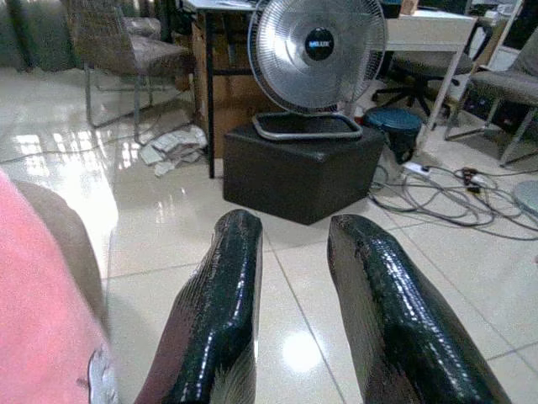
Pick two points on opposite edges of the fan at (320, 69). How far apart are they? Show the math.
True size ≈ 41.3 cm
Opposite edges: (252, 69), (378, 69)
Apparent size = 378 - 252 = 126 px
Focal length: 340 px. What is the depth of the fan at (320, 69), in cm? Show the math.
Depth = focal length · true size / apparent size = 340 · 41.3 / 126 = 111.4 cm
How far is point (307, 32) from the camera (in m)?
1.061
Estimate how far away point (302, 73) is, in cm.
109.5
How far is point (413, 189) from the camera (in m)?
1.495
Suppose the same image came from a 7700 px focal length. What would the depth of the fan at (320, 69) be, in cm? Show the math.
Depth = focal length · true size / apparent size = 7700 · 41.3 / 126 = 2523.9 cm
